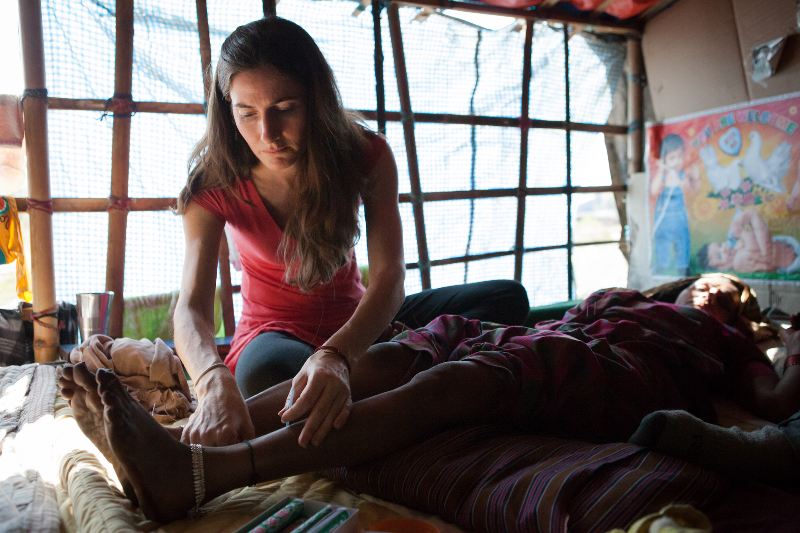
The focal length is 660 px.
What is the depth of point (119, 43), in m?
1.751
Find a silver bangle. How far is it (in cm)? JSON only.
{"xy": [198, 480], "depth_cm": 83.0}
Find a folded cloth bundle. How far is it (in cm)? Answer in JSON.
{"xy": [141, 373], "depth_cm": 139.3}
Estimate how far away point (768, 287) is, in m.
2.280
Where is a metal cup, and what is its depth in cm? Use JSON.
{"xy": [93, 312], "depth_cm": 161.9}
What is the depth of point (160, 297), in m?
1.870
